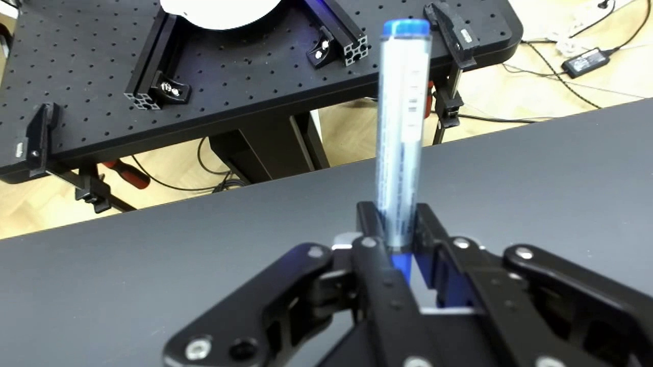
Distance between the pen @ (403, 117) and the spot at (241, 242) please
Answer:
31.0 centimeters
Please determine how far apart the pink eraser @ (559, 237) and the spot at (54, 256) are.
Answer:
Pink eraser not found
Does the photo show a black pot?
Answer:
Nope
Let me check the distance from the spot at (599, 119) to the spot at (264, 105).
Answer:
37.5 centimeters
